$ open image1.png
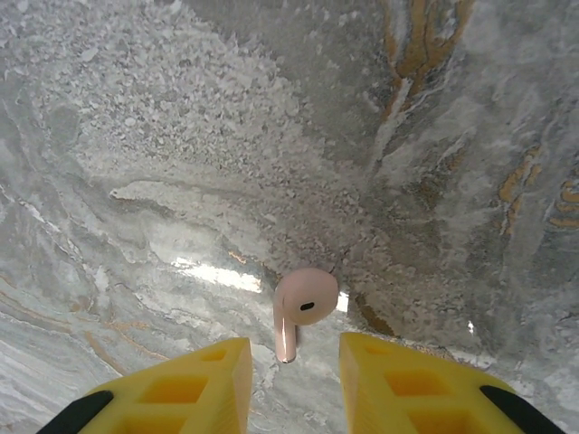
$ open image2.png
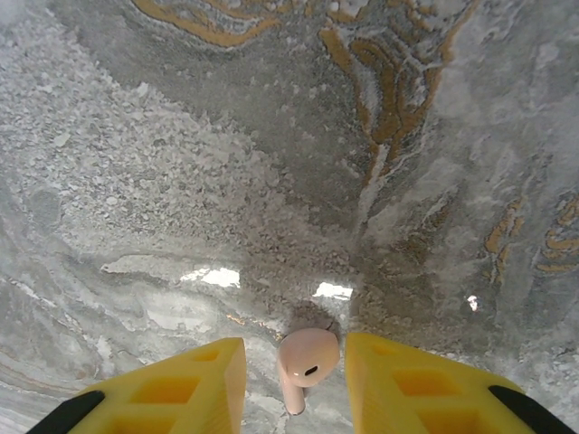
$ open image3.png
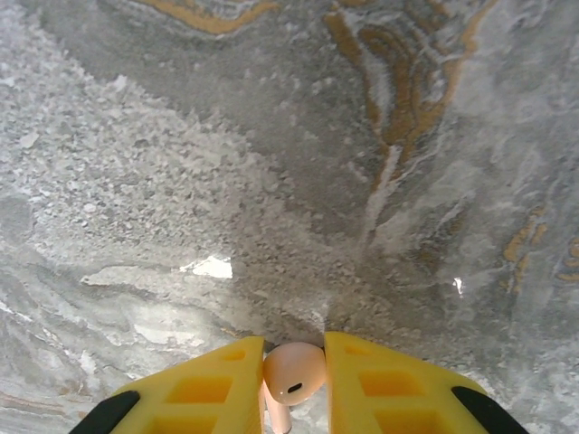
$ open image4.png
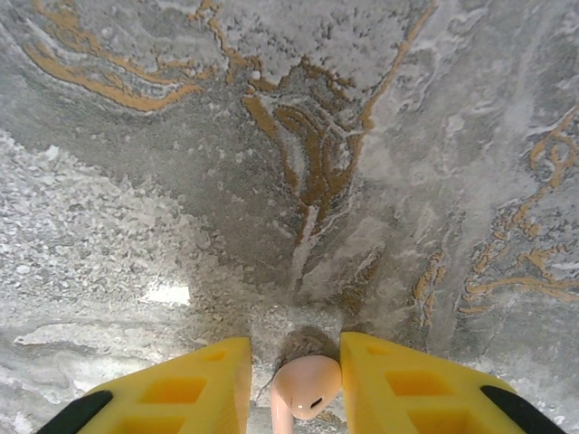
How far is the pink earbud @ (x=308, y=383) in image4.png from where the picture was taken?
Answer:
approximately 0.09 m
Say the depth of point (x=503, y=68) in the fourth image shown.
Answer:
approximately 0.07 m
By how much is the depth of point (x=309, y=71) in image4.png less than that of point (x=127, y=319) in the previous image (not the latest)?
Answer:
0.03 m
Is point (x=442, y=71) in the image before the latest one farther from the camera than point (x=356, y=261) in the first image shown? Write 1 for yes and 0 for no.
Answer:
0
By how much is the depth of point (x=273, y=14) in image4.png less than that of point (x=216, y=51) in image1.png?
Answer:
0.02 m
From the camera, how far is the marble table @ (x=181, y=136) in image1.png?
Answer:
approximately 0.10 m
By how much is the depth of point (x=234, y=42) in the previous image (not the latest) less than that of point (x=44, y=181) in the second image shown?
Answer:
0.03 m
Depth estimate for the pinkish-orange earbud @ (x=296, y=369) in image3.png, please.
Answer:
approximately 0.09 m
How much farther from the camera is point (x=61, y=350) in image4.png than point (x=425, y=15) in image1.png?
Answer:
0.02 m
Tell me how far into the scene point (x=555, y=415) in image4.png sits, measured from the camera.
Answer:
approximately 0.10 m
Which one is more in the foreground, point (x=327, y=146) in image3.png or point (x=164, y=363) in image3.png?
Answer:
point (x=327, y=146) in image3.png
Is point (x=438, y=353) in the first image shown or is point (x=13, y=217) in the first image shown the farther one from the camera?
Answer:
point (x=13, y=217) in the first image shown
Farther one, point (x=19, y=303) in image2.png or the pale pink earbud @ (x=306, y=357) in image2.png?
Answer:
point (x=19, y=303) in image2.png
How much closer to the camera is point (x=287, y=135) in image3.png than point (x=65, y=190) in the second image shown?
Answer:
0.03 m
